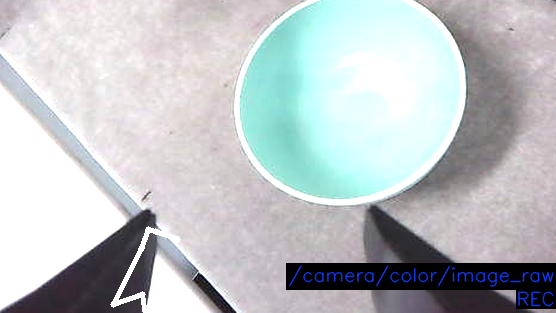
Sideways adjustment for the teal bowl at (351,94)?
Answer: 2.2 in right to line up with the teal bowl at (351,94).
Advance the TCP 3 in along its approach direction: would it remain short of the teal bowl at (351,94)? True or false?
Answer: true
